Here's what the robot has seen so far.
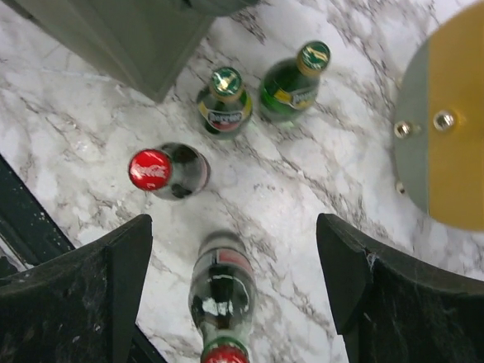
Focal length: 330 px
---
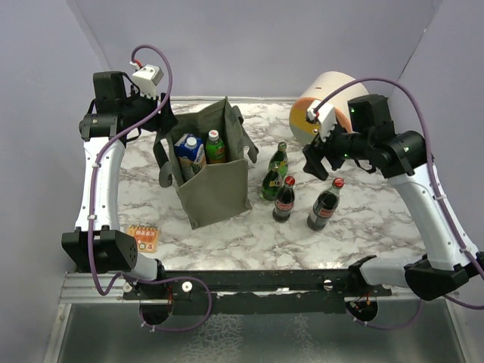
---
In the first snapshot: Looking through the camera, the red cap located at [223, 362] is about 175 mm away.
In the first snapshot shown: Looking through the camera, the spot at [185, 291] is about 457 mm away.
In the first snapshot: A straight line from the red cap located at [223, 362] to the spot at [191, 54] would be 388 mm long.
